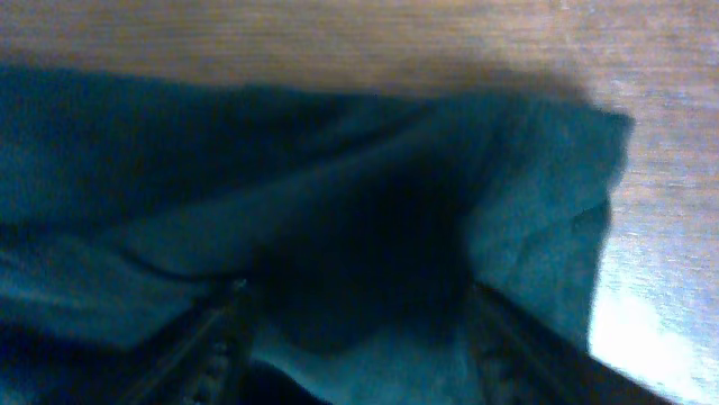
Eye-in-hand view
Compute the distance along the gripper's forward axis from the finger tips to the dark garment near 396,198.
1.9 centimetres in the pointing direction.
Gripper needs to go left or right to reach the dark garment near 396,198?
Easy: right.
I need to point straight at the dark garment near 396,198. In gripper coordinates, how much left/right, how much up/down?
You'd move 1.1 centimetres right and 3.0 centimetres up.
